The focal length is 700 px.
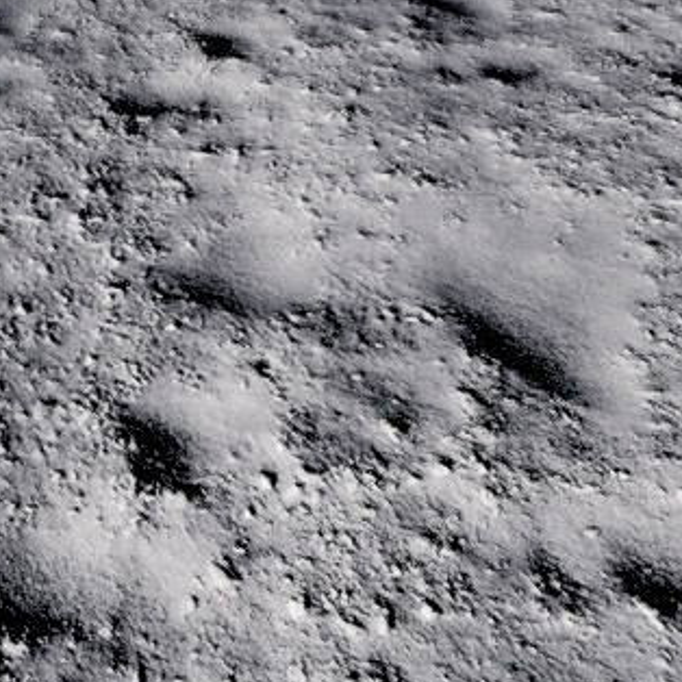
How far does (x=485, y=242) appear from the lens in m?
4.52

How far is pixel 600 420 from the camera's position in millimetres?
3605

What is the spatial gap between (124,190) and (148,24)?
2.42 meters

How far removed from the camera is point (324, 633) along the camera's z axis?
2811 millimetres

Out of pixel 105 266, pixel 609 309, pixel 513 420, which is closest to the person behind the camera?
pixel 513 420

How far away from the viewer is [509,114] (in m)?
5.53

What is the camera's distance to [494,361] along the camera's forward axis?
12.7ft

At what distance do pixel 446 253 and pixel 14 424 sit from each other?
2698 mm

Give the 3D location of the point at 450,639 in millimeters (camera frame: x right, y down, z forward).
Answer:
(443, 1234, 2819)

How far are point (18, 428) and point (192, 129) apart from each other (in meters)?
2.87

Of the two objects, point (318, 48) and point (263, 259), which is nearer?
point (263, 259)

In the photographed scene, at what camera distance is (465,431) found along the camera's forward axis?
355 cm

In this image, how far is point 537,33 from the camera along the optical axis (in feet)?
20.9

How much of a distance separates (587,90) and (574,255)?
187 cm

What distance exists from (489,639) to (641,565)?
0.74 metres

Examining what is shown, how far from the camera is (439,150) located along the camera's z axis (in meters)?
5.20

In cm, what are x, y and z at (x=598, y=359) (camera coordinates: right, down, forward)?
(127, 13, 388)

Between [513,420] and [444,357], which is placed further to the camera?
[444,357]

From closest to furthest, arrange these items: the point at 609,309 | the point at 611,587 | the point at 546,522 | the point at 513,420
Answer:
the point at 611,587 < the point at 546,522 < the point at 513,420 < the point at 609,309

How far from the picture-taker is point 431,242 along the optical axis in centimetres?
451

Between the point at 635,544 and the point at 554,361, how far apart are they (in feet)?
3.44

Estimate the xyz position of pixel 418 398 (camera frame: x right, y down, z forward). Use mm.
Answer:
(370, 318, 3684)

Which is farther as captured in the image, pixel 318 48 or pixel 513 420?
pixel 318 48
